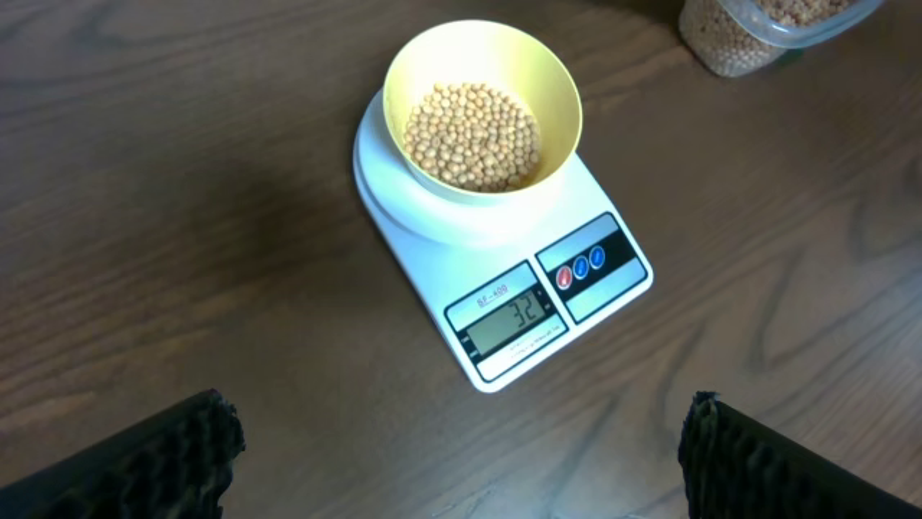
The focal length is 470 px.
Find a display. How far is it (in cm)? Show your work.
Pixel: (520, 312)
Endpoints: (474, 342), (537, 302)
Size in pixels = √((537 - 474)² + (342 - 302)²) = 75 px
Real size ≈ 5.0 cm
Depth = focal length × real size / size in pixels = 470 × 5.0 / 75 = 31.3 cm
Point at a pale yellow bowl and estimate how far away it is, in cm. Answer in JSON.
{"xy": [471, 51], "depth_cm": 30.2}
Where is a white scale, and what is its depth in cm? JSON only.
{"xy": [523, 276], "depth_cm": 31.3}
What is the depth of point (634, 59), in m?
0.406
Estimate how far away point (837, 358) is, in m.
0.349
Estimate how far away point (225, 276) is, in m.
0.310
